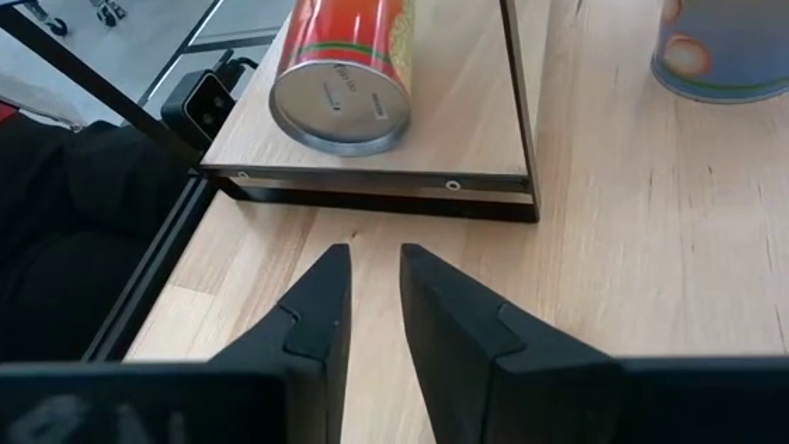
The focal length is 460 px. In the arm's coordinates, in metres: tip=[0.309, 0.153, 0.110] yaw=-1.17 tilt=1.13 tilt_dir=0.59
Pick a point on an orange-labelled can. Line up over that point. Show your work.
Orange-labelled can: at (341, 92)
Going straight down, the gripper lands at: (467, 414)
Gap right in the picture ≈ -0.023 m
Gap up in the picture ≈ 0.126 m
Picture right, in the arm's axes = (cos(yaw), sin(yaw)) = (cos(-1.17), sin(-1.17)) = (0.390, -0.921)
Picture up, in the arm's axes = (-sin(yaw), cos(yaw)) = (0.921, 0.390)
Move = gap right × picture right + gap up × picture up = -0.023 × (0.390, -0.921) + 0.126 × (0.921, 0.390) = (0.107, 0.070) m
New position = tip + move = (0.309, 0.153) + (0.107, 0.070) = (0.416, 0.223) m
Length of the move = √(0.107² + 0.070²) = 0.128 m
Lined up before moving (within 0.02 m)? 0.128 ≥ 0.02, so no
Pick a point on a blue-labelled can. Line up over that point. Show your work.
Blue-labelled can: at (722, 51)
Going straight down, the gripper lands at: (467, 414)
Gap right in the picture ≈ 0.154 m
Gap up in the picture ≈ 0.137 m
Picture right, in the arm's axes = (cos(yaw), sin(yaw)) = (cos(-1.17), sin(-1.17)) = (0.390, -0.921)
Picture up, in the arm's axes = (-sin(yaw), cos(yaw)) = (0.921, 0.390)
Move = gap right × picture right + gap up × picture up = 0.154 × (0.390, -0.921) + 0.137 × (0.921, 0.390) = (0.186, -0.088) m
New position = tip + move = (0.309, 0.153) + (0.186, -0.088) = (0.495, 0.065) m
Length of the move = √(0.186² + (-0.088)²) = 0.206 m
Lined up before moving (within 0.02 m)? 0.206 ≥ 0.02, so no
